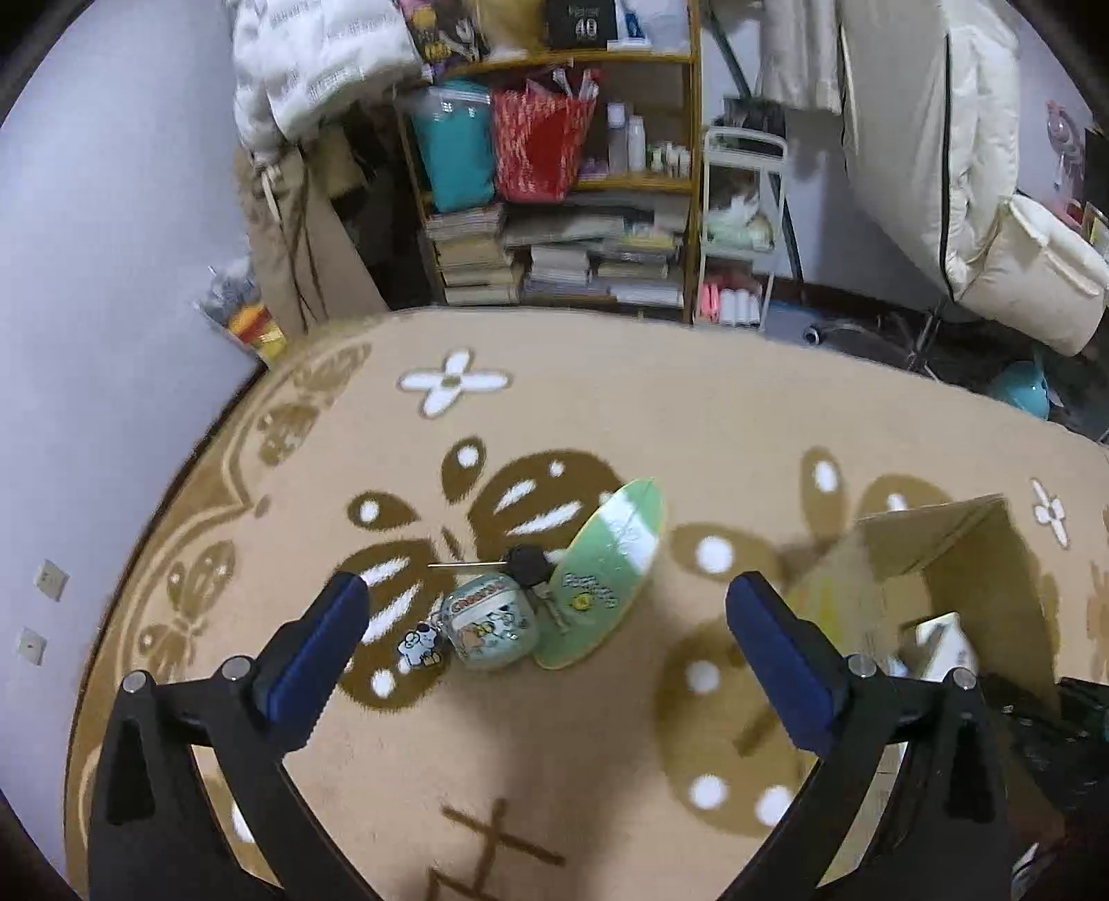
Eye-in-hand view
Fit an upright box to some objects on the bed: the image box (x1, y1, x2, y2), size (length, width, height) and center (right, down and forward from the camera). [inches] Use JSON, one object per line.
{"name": "green surfboard-shaped object", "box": [533, 480, 665, 670], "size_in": [5.5, 2.1, 0.6], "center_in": [1.2, 3.1, 10.6]}

